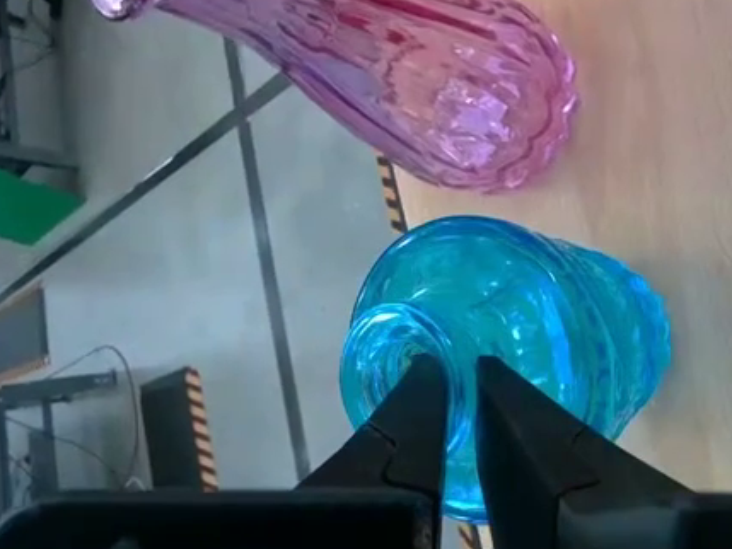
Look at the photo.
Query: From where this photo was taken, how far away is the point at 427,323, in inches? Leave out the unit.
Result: 4.2
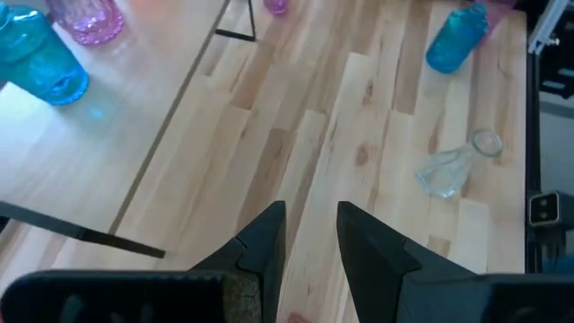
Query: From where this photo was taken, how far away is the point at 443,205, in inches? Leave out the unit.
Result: 17.0
